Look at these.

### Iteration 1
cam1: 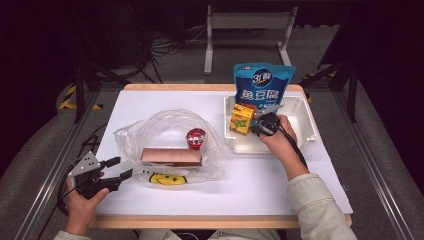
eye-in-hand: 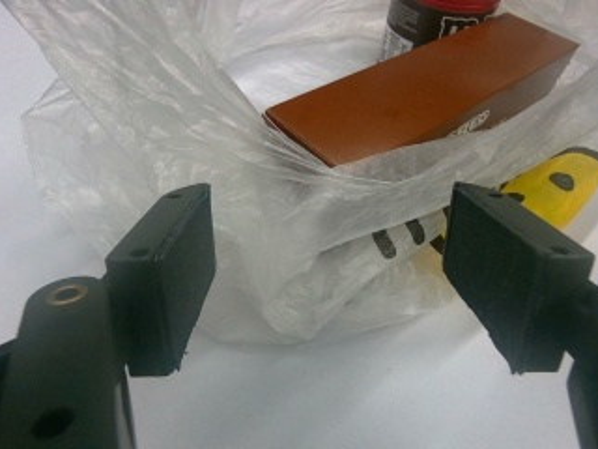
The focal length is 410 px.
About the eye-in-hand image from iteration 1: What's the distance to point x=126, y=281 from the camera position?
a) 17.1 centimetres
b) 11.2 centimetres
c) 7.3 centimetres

c) 7.3 centimetres


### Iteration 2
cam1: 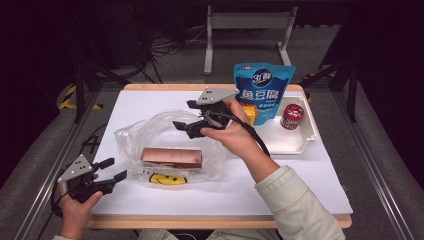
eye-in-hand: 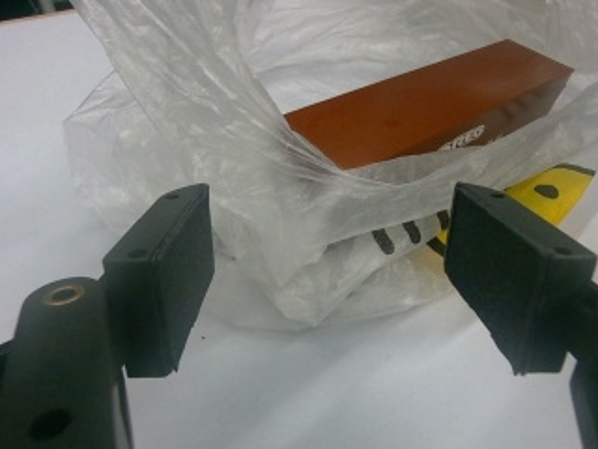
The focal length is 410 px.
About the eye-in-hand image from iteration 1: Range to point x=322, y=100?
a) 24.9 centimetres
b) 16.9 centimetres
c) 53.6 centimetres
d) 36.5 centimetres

b) 16.9 centimetres

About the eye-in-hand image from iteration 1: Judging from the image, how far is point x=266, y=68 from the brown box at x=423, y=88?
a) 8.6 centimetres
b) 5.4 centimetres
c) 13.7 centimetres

c) 13.7 centimetres

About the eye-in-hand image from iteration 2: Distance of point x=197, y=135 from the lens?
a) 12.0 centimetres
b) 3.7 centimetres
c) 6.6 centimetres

a) 12.0 centimetres

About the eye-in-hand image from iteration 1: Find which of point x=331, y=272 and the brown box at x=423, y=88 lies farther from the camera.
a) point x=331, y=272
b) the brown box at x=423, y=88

b) the brown box at x=423, y=88

